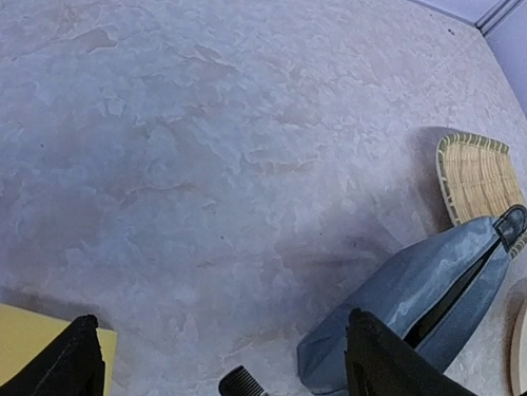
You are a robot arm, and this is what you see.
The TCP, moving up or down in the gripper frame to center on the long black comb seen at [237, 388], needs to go 7 in down.
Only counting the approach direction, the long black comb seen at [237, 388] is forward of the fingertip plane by 3 in.
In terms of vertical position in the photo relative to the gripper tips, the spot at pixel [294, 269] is further up.
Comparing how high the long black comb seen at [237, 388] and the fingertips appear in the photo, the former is lower.
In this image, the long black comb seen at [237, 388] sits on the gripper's right.
